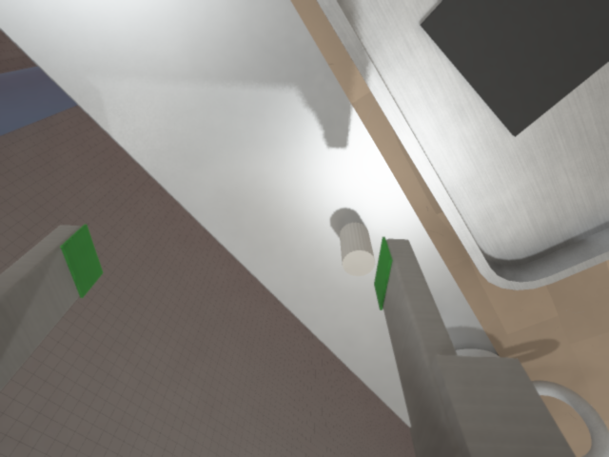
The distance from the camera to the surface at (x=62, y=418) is 0.376 m.
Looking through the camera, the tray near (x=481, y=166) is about 0.189 m away.
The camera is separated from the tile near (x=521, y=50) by 0.156 m.
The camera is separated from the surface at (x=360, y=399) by 0.966 m.
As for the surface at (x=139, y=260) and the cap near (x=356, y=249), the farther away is the surface at (x=139, y=260).
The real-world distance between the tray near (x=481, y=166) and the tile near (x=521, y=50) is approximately 0.056 m.
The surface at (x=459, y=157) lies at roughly 0.187 m from the camera.
